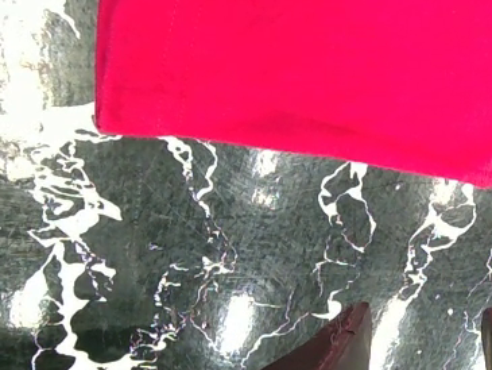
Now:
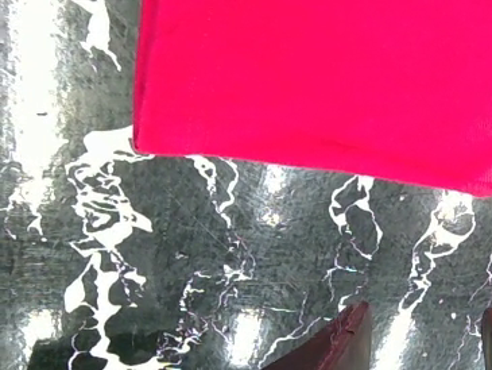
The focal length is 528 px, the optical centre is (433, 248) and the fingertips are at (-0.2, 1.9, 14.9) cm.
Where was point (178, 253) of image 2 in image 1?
[151, 243]
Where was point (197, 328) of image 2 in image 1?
[174, 324]
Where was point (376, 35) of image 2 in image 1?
[374, 6]
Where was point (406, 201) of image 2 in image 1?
[402, 191]
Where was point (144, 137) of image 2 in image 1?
[107, 114]
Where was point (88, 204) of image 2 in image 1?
[47, 189]
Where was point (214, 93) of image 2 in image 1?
[189, 67]
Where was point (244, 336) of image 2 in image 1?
[226, 333]
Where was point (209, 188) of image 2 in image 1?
[185, 173]
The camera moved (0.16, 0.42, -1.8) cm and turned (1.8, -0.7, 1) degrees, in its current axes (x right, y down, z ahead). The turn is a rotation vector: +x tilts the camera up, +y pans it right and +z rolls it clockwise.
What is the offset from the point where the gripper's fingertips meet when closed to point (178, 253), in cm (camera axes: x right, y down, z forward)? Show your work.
Same point in image 1: (151, 243)
Lens distortion: small
Without the rotation = (151, 243) rotated by (-1.8, 0.7, -1) degrees = (159, 264)
Parallax in x = 159 - 178 = -19 px
Pixels from centre = 159 - 433 = -274 px
Depth = (focal length · move right - pixels from centre · move ahead) / parallax = (528 · 0.16 - (-274) · (-1.8)) / (-19) = (84.48 - 493.2) / (-19) = -408.72 / (-19) = 21.5 cm
Right of the camera = (x - centre x) · depth / focal length = (178 - 433) · 21.5 / 528 = -10.4 cm
Down from the camera = (y - centre y) · depth / focal length = (253 - 248) · 21.5 / 528 = 0.2 cm
From the fingertips = (right, down, depth) - fingertips = (-10.4, 0.2, 21.5) - (-0.2, 1.9, 14.9) = (-10.2, -1.7, 6.6) cm
Between the fingers? no
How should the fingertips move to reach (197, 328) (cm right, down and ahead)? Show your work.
Same point in image 1: (174, 324)
Lens distortion: small
Without the rotation = (174, 324) rotated by (-1.8, 0.7, -1) degrees = (182, 345)
Parallax in y = 345 - 328 = 17 px
Pixels from centre = 345 - 248 = 97 px
Depth = (focal length · move down - pixels from centre · move ahead) / parallax = (528 · 0.42 - 97 · (-1.8)) / 17 = (221.76 - (-174.6)) / 17 = 396.36 / 17 = 23.3 cm
Right of the camera ≈ -10.6 cm
Down from the camera ≈ 3.6 cm
From the fingertips = (right, down, depth) - fingertips = (-10.6, 3.6, 23.3) - (-0.2, 1.9, 14.9) = (-10.4, 1.7, 8.4) cm
Between the fingers? no
